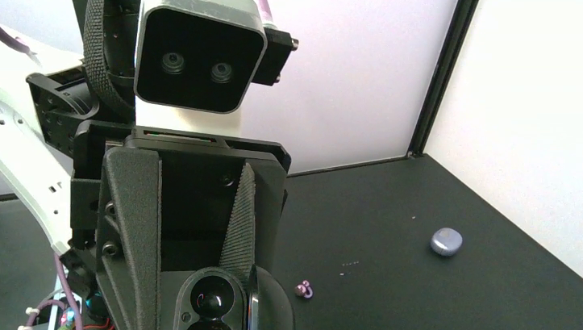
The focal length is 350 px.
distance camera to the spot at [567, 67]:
63.1 cm
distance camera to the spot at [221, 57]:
13.1 cm
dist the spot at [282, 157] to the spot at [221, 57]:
5.4 cm
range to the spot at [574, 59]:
62.0 cm
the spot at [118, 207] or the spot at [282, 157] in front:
The spot at [118, 207]
